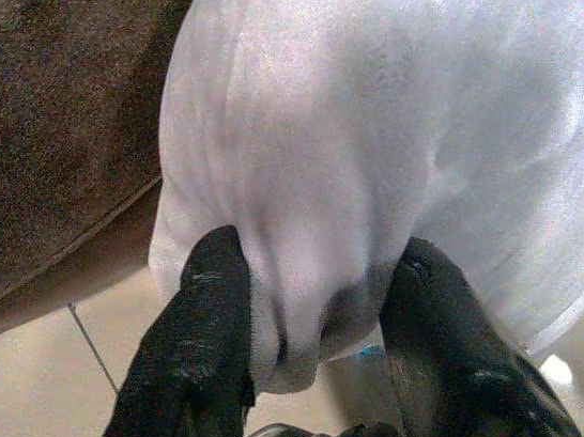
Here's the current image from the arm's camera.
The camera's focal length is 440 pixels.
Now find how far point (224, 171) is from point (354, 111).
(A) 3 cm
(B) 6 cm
A
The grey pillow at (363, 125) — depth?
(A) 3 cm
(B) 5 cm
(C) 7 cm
C
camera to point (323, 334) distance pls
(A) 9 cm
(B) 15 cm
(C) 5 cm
A
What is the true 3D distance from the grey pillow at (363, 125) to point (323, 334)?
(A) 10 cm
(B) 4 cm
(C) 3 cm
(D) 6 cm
B
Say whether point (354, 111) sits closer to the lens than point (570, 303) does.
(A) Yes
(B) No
A
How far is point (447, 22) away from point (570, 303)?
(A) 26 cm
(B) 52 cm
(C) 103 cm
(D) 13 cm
D
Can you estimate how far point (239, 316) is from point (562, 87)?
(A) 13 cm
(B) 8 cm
B
